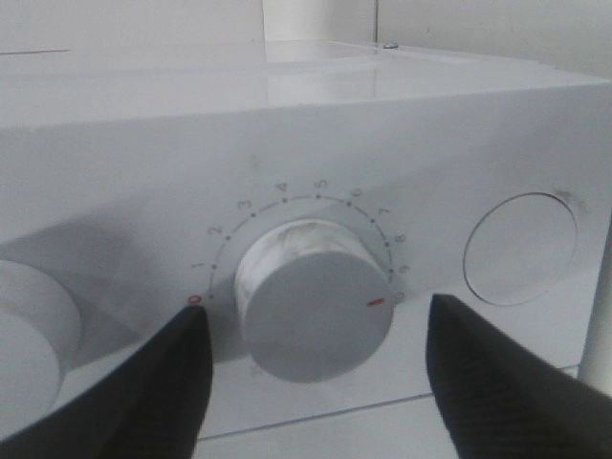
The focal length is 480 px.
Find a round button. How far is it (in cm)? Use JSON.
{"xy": [521, 249], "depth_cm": 13.4}
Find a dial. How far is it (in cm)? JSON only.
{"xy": [311, 305], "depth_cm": 11.0}
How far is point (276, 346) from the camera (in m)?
0.113
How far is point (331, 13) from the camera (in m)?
0.479
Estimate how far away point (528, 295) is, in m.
0.141
